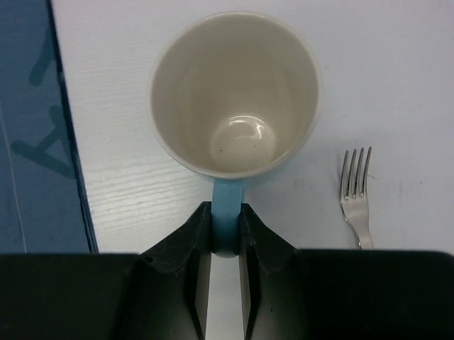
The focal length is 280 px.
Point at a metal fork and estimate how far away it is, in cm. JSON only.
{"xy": [355, 190], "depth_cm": 23.8}
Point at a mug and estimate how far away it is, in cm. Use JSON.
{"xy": [235, 92], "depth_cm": 17.3}
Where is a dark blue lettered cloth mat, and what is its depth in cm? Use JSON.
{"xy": [28, 127], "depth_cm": 22.1}
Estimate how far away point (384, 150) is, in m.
0.245
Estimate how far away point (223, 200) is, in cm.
12.8
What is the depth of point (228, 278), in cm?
22.6
